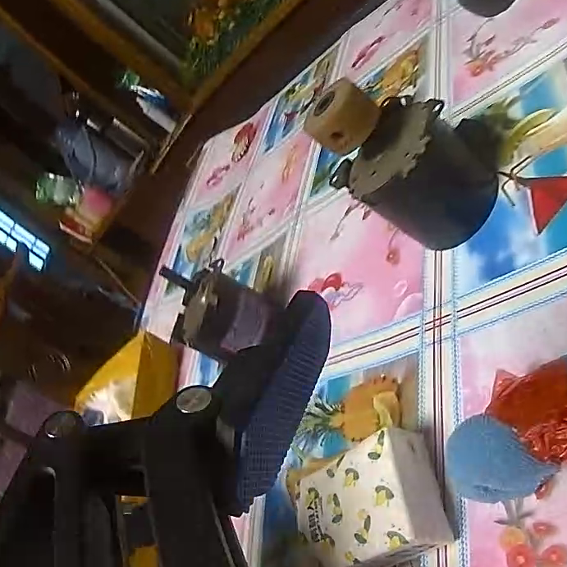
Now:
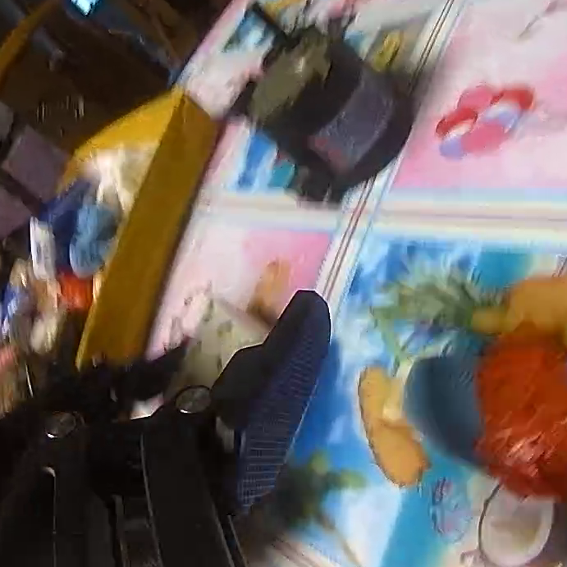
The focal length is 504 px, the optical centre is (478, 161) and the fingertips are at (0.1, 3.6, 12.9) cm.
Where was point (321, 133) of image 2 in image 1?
[225, 339]
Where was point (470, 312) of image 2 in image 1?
[328, 418]
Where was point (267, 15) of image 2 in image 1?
[190, 256]
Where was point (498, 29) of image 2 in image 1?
[322, 235]
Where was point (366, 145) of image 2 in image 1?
[256, 339]
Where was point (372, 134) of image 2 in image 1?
[258, 332]
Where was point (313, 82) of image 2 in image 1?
[208, 311]
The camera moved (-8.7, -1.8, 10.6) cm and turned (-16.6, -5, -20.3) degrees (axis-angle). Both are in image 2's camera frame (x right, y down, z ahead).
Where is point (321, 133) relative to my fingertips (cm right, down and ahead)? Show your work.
In image 1: (225, 339)
Lens distortion: too large to triangulate
Depth: about 20.4 cm
Right of the camera: about -6.6 cm
Down from the camera: about -1.2 cm
From the fingertips = (right, down, depth) - fingertips = (-6.6, -1.2, 20.4) - (0.1, 3.6, 12.9) = (-6.7, -4.8, 7.5) cm
Between the fingers? no
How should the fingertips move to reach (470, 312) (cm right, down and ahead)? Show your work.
In image 1: (328, 418)
Lens distortion: too large to triangulate
Depth: about 16.5 cm
Right of the camera: about -0.3 cm
Down from the camera: about 5.1 cm
From the fingertips = (right, down, depth) - fingertips = (-0.3, 5.1, 16.5) - (0.1, 3.6, 12.9) = (-0.4, 1.5, 3.6) cm
Between the fingers? no
